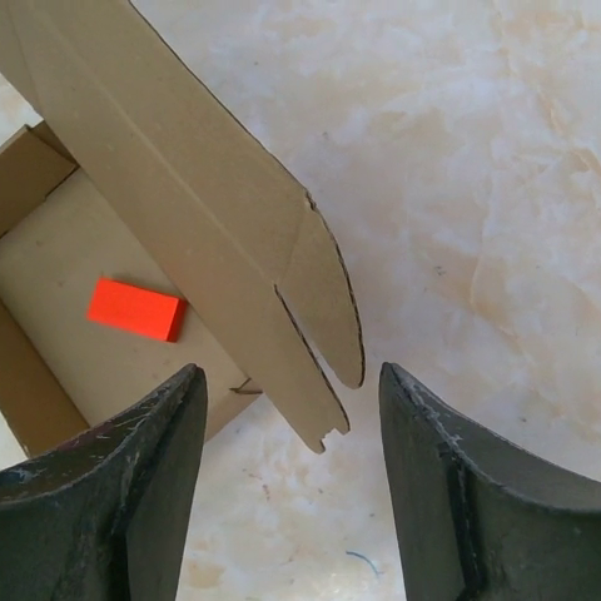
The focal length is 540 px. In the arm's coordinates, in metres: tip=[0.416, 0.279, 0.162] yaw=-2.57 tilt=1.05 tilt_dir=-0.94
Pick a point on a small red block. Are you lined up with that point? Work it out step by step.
Small red block: at (135, 309)
Spot straight below the gripper: (326, 388)
Error right in the image ≈ -0.103 m
Error up in the image ≈ 0.043 m
Image right, in the arm's axes = (cos(yaw), sin(yaw)) = (cos(-2.57), sin(-2.57)) = (-0.841, -0.541)
Image up, in the arm's axes = (-sin(yaw), cos(yaw)) = (0.541, -0.841)
Move = error right · image right + error up · image up = -0.103 · (-0.841, -0.541) + 0.043 · (0.541, -0.841) = (0.110, 0.020) m
Target = tip + move = (0.416, 0.279) + (0.110, 0.020) = (0.526, 0.299) m
Distance to move = √(0.110² + 0.020²) = 0.112 m
Lined up (within 0.02 m)? 0.112 ≥ 0.02, so no
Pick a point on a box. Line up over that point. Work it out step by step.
Box: at (135, 193)
Spot straight below the gripper: (326, 388)
Error right in the image ≈ -0.073 m
Error up in the image ≈ 0.078 m
Image right, in the arm's axes = (cos(yaw), sin(yaw)) = (cos(-2.57), sin(-2.57)) = (-0.841, -0.541)
Image up, in the arm's axes = (-sin(yaw), cos(yaw)) = (0.541, -0.841)
Move = error right · image right + error up · image up = -0.073 · (-0.841, -0.541) + 0.078 · (0.541, -0.841) = (0.104, -0.026) m
Target = tip + move = (0.416, 0.279) + (0.104, -0.026) = (0.520, 0.253) m
Distance to move = √(0.104² + (-0.026)²) = 0.107 m
Already lined up (within 0.02 m)? 0.107 ≥ 0.02, so no
